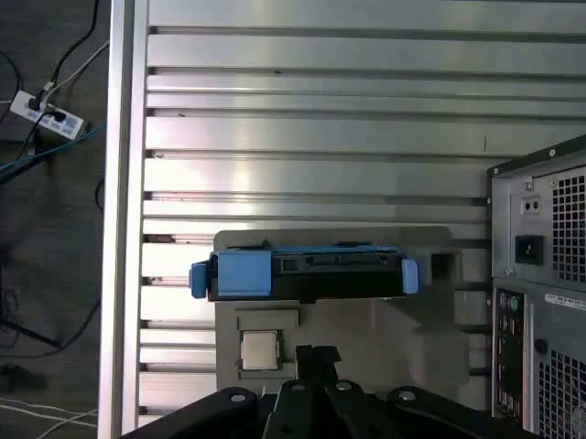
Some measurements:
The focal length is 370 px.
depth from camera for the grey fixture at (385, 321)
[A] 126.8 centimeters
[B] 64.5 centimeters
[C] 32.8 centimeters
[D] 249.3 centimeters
C
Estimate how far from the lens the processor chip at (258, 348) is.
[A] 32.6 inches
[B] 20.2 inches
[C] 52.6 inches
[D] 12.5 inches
D
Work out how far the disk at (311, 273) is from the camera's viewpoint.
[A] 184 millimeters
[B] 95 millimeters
A
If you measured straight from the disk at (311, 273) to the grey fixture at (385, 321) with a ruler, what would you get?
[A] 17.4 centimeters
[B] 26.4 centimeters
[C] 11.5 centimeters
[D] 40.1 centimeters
A
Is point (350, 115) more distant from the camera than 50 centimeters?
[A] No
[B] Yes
A
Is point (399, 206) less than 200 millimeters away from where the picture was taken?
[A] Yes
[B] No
B
